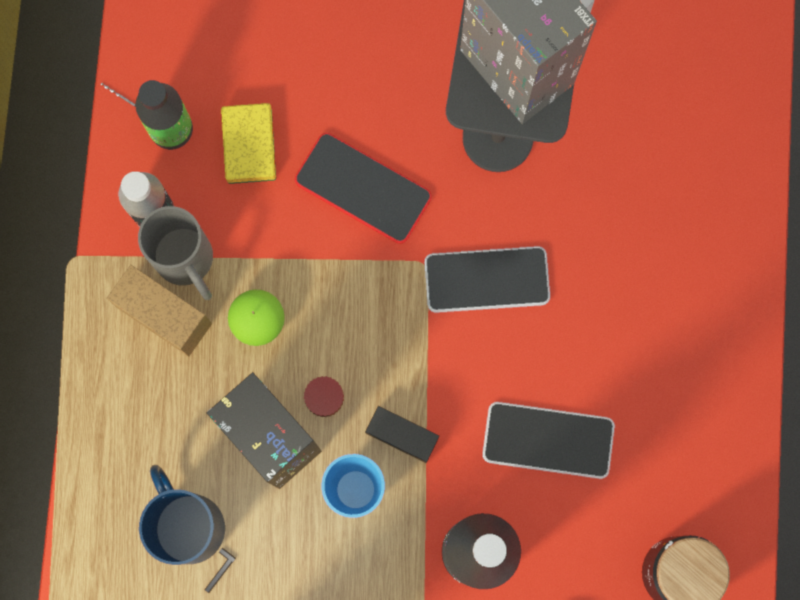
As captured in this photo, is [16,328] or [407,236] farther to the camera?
[16,328]

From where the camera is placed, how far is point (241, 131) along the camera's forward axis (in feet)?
5.849

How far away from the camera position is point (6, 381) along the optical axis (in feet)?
8.140

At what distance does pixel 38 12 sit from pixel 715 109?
127.7cm

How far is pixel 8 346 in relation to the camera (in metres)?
2.491

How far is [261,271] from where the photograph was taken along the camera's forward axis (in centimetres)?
177.9

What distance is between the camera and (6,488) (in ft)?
8.046

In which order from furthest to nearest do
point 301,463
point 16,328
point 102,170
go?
point 16,328 > point 102,170 > point 301,463

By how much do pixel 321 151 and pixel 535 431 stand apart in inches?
16.12

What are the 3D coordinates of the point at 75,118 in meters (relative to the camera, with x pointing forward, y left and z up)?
(2.554, 0.540, 0.302)

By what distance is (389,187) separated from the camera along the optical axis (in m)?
1.788

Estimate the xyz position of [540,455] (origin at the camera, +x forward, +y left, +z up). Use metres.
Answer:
(1.736, -0.159, -0.176)

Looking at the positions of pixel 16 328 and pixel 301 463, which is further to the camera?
pixel 16 328

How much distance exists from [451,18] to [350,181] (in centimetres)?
23.5

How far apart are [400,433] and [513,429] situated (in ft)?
0.426

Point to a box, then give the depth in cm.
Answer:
[527, 48], 131.0 cm

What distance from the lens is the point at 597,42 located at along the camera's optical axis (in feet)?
5.988

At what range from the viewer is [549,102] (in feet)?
4.864
